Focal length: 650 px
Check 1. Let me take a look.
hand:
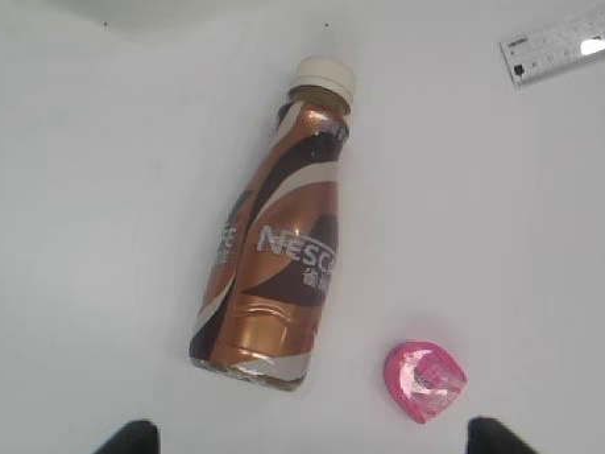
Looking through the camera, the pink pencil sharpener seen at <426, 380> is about 34 cm away.
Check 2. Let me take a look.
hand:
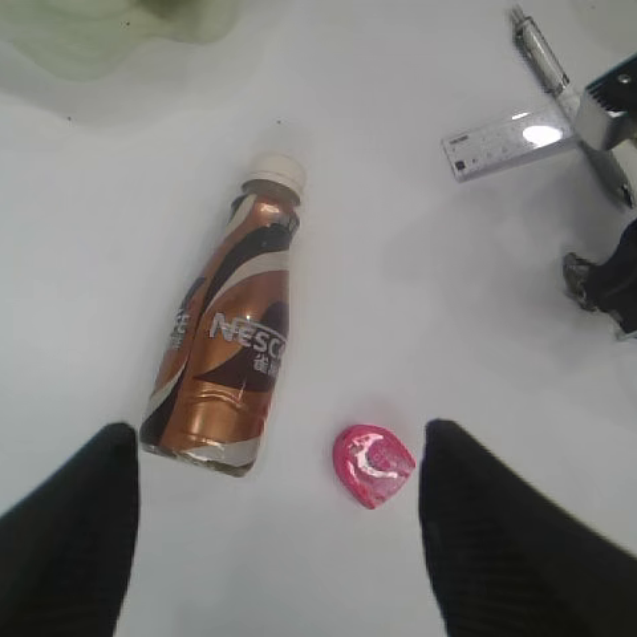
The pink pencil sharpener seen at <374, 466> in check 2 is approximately 4 cm in width.
